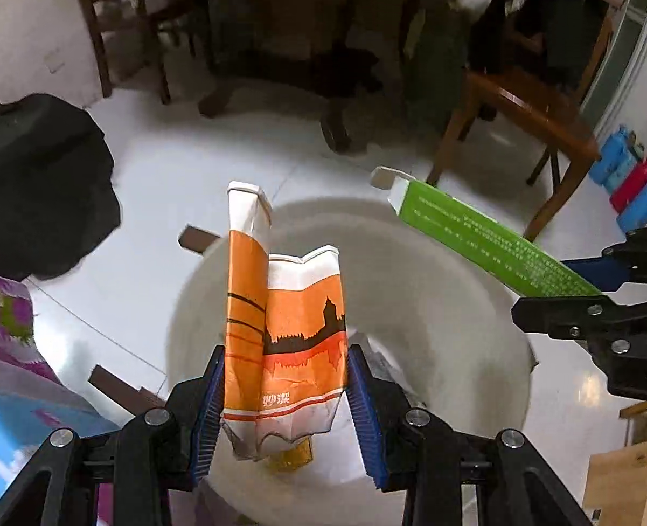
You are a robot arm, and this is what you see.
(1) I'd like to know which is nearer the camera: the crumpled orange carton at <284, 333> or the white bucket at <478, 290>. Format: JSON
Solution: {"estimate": "crumpled orange carton"}
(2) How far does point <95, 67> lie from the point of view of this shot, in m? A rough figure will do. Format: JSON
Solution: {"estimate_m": 1.06}
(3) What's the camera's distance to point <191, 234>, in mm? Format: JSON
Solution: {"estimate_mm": 532}
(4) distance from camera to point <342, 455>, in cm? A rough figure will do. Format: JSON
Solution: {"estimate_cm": 31}
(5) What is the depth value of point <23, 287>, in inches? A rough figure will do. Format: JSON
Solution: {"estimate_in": 14}
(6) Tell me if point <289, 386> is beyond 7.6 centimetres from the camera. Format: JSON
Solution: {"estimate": true}
